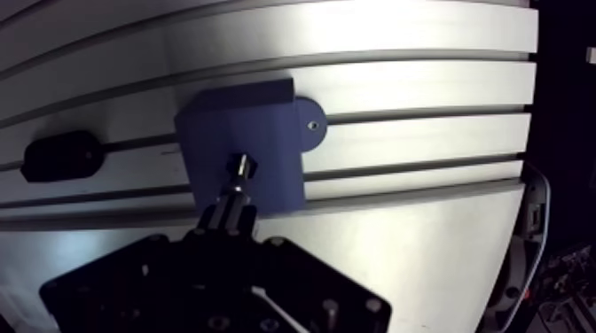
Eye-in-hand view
The spot at pixel (396, 311) sits 36.7cm from the camera.
The distance of the spot at pixel (247, 139) from the spot at pixel (329, 269) is about 11.1cm.
A straight line from the spot at pixel (430, 133) to the spot at pixel (396, 311) would be 21.7cm long.
Of the spot at pixel (247, 139) and the spot at pixel (429, 237), the one in front from the camera's view is the spot at pixel (247, 139).
Comparing the spot at pixel (392, 270) and the spot at pixel (430, 133), the more distant object is the spot at pixel (392, 270).
The spot at pixel (263, 58) is farther from the camera than the spot at pixel (329, 269) by 13.1cm.
The distance separating the spot at pixel (429, 237) and the spot at pixel (263, 58) is roughly 22.8cm.
